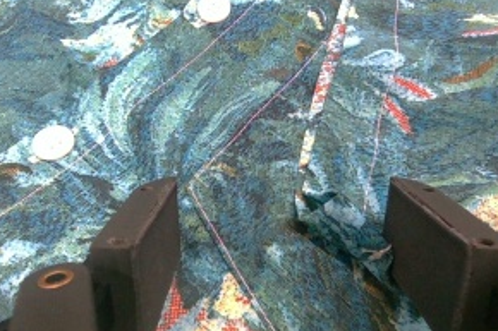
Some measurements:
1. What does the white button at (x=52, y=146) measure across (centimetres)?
1.8 cm
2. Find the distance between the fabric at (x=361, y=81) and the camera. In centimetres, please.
14.2 cm
